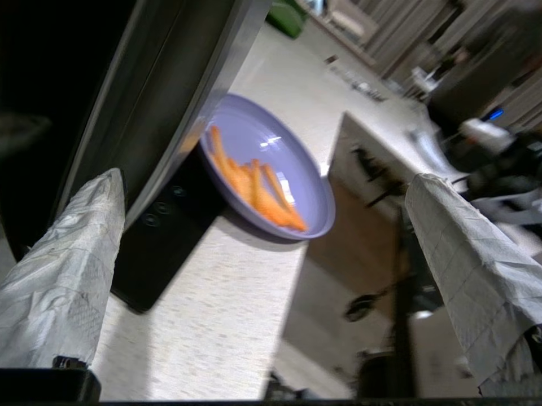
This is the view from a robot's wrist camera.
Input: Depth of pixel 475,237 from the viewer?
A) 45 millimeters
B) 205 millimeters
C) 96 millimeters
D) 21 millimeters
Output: C
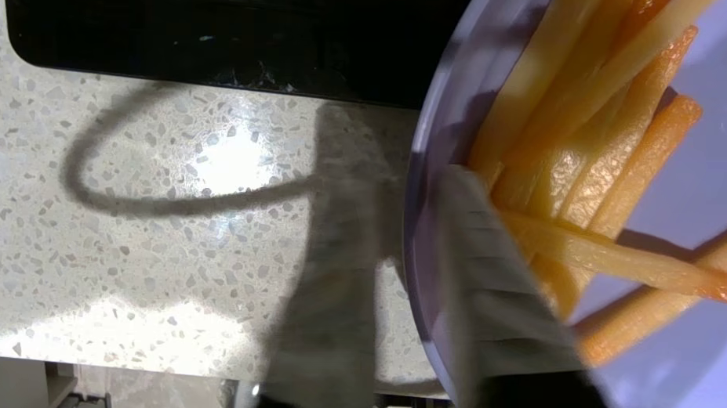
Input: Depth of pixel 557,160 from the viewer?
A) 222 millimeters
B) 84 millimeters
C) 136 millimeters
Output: C
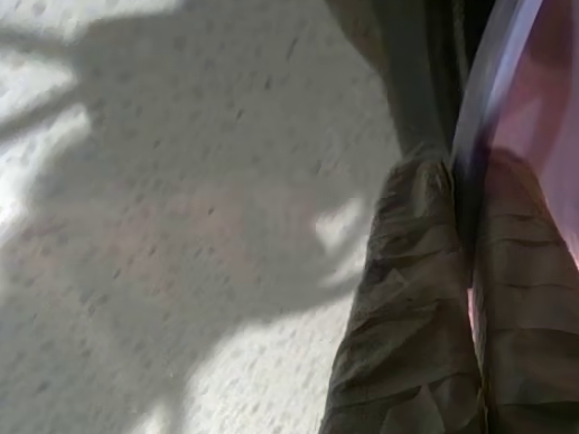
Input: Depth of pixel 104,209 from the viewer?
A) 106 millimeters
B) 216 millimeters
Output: B
